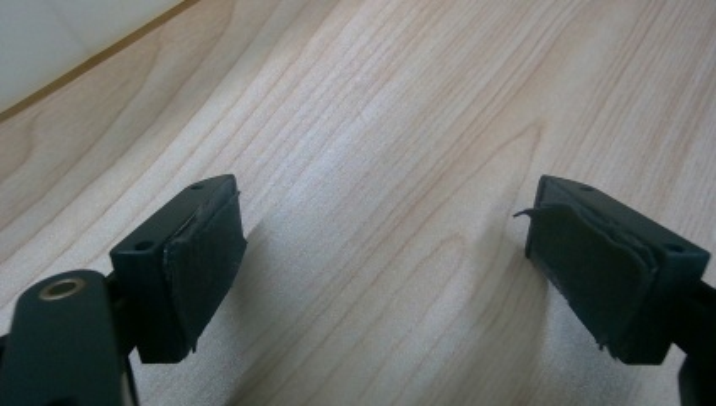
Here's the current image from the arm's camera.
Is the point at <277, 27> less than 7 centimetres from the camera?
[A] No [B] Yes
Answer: [A] No
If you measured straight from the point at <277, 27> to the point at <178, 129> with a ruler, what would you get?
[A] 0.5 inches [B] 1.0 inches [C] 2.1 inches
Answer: [C] 2.1 inches
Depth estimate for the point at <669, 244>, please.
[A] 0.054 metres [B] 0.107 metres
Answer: [A] 0.054 metres
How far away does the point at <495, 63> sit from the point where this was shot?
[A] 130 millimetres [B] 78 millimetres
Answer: [A] 130 millimetres
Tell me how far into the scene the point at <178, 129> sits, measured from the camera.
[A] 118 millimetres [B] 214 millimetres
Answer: [A] 118 millimetres
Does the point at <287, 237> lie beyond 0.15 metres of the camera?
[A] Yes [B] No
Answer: [B] No
